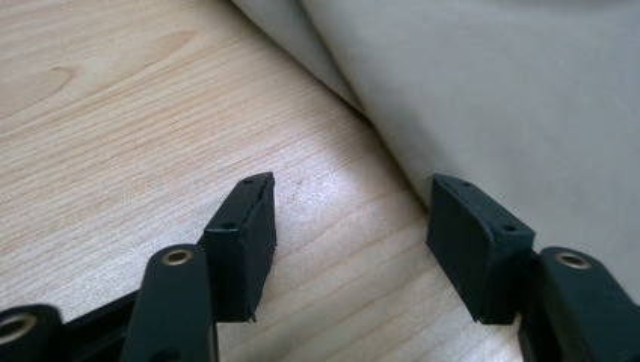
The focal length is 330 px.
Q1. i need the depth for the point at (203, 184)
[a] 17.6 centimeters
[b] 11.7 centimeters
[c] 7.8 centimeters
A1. b

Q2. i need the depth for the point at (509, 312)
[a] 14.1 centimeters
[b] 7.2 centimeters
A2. b

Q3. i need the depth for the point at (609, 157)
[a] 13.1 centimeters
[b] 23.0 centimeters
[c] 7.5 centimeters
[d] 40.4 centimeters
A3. a

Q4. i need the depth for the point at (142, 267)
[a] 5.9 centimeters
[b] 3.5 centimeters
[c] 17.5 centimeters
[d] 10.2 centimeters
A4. d

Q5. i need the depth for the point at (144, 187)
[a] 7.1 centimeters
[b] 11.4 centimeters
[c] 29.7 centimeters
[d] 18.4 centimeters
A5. b

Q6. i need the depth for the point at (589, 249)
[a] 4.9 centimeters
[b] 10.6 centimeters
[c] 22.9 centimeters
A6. b

